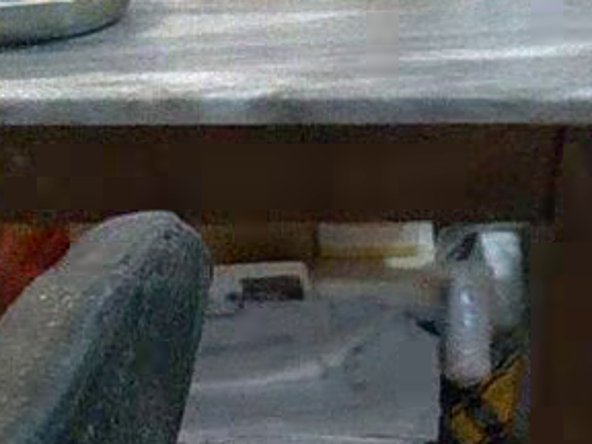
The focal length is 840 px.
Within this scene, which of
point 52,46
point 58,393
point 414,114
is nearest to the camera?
point 58,393

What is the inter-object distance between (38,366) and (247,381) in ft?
2.858

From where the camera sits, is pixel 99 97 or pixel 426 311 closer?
pixel 99 97

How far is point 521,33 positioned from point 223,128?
0.678ft

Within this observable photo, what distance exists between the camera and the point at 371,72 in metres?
0.468

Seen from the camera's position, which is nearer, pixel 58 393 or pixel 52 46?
pixel 58 393

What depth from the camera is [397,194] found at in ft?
1.600

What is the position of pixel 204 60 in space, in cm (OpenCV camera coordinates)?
(-5.1, -9.3, 49.3)

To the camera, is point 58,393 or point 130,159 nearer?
point 58,393

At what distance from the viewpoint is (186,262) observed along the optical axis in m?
0.096

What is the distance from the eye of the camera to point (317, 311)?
3.333 feet

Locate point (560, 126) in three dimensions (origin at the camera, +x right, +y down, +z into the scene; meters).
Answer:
(0.147, -0.053, 0.449)

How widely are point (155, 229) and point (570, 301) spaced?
0.470 metres

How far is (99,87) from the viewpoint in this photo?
459 millimetres

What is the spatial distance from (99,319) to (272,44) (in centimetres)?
45.8

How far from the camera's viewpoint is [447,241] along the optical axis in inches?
43.29

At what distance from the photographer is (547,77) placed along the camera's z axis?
455mm

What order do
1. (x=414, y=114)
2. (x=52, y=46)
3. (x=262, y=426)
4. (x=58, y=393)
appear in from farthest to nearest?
(x=262, y=426) → (x=52, y=46) → (x=414, y=114) → (x=58, y=393)

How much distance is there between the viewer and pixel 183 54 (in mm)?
505

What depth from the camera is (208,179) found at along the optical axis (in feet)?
1.595

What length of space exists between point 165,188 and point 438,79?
6.57 inches

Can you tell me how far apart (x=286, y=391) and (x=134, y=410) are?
33.95 inches

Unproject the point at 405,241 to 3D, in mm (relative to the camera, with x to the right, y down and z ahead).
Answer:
(145, 25, 1082)
